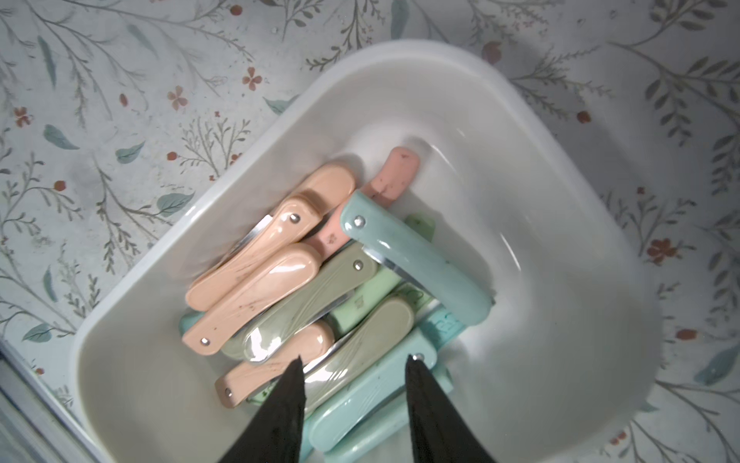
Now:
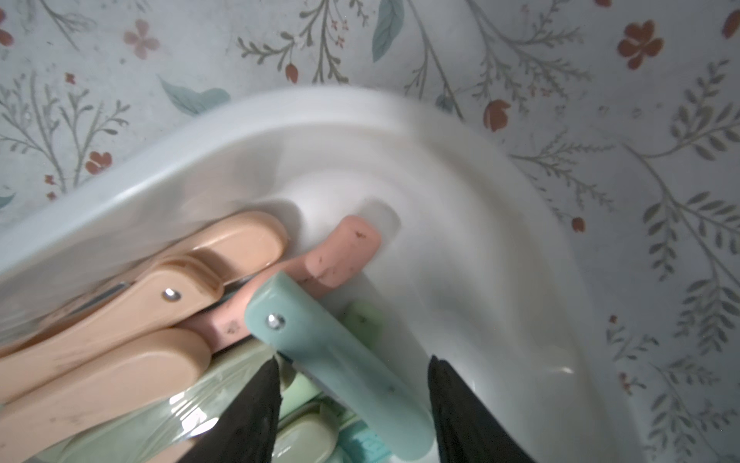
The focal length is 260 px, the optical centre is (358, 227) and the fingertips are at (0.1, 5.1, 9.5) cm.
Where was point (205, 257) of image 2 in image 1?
[309, 194]
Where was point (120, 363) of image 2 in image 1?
[273, 265]
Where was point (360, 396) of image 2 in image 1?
[425, 269]
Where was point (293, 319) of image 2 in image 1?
[370, 218]
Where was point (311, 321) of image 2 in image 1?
[382, 218]
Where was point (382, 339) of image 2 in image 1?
[436, 237]
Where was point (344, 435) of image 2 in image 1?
[420, 320]
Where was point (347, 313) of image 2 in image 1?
[407, 220]
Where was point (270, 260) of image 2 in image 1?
[348, 192]
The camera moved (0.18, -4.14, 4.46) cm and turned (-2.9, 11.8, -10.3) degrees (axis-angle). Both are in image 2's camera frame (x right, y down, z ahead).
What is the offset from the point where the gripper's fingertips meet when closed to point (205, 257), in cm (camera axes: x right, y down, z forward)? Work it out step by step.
In image 1: (309, 194)
Lens distortion: small
With the camera's turn undone = (309, 194) rotated by (2.9, -11.8, 10.3) degrees = (259, 164)
Shift in y = 164 - 257 = -93 px
Pixels from centre = 164 - 227 = -63 px
Depth = (focal length × move down - pixels from centre × move ahead) / shift = (260 × (-4.14) - (-63) × 4.46) / (-93) = (-1076.4 - (-280.98)) / (-93) = -795.42 / (-93) = 8.6 cm
Right of the camera = (x - centre x) × depth / focal length = (205 - 358) × 8.6 / 260 = -5.1 cm
Down from the camera = (y - centre y) × depth / focal length = (257 - 227) × 8.6 / 260 = 1.0 cm
Offset = (right, down, depth) - fingertips = (-5.1, 1.0, 8.6) - (0.1, 5.1, 9.5) = (-5.2, -4.1, -0.9) cm
Between the fingers? no
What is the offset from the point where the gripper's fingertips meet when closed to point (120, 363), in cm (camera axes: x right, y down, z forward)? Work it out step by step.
In image 1: (273, 265)
Lens distortion: small
With the camera's turn undone = (273, 265) rotated by (2.9, -11.8, 10.3) degrees = (204, 232)
Shift in y = 232 - 363 = -131 px
Pixels from centre = 232 - 227 = 5 px
Depth = (focal length × move down - pixels from centre × move ahead) / shift = (260 × (-4.14) - 5 × 4.46) / (-131) = (-1076.4 - 22.3) / (-131) = -1098.7 / (-131) = 8.4 cm
Right of the camera ≈ -7.7 cm
Down from the camera ≈ 4.1 cm
Offset = (right, down, depth) - fingertips = (-7.7, 4.1, 8.4) - (0.1, 5.1, 9.5) = (-7.8, -1.0, -1.1) cm
Between the fingers? no
